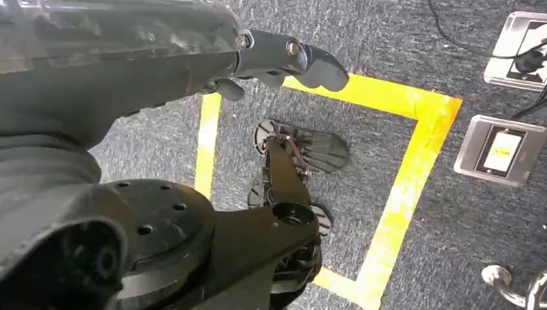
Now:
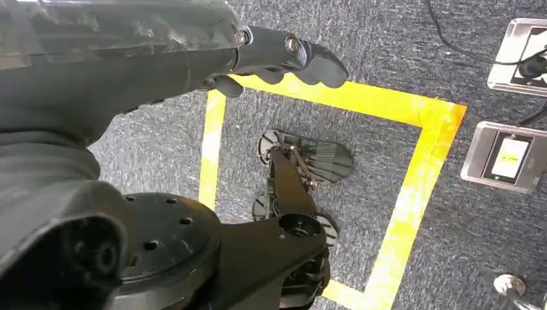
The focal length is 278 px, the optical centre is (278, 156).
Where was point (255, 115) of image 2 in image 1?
[251, 105]
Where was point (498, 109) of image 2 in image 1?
[493, 103]
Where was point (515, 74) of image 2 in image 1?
[511, 69]
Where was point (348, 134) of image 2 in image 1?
[343, 125]
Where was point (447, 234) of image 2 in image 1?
[439, 226]
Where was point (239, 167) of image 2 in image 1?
[235, 156]
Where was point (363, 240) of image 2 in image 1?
[356, 230]
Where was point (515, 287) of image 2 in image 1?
[501, 277]
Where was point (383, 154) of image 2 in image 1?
[378, 146]
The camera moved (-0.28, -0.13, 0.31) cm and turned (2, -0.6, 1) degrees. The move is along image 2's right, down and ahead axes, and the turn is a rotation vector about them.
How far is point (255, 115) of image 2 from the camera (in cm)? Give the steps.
In image 1: (251, 105)
Lens distortion: small
With the camera's turn undone = (251, 105) rotated by (-2, 0.6, -1) degrees = (253, 115)
Parallax in x = 253 - 255 = -2 px, too small to triangulate
Depth by eye ≈ 74.3 cm
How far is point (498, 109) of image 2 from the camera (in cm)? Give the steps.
In image 1: (493, 103)
Lens distortion: small
With the camera's turn undone = (493, 103) rotated by (-2, 0.6, -1) degrees = (495, 109)
Parallax in x = 495 - 498 = -3 px, too small to triangulate
Depth by eye ≈ 53.5 cm
